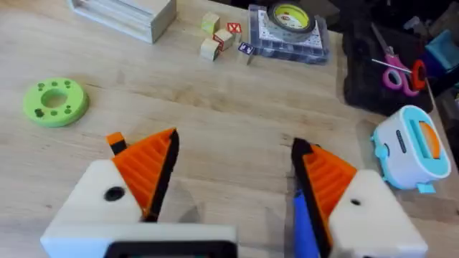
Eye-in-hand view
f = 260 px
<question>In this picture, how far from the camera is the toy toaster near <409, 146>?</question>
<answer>43.0 centimetres</answer>
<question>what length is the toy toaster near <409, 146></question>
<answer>14.0 centimetres</answer>
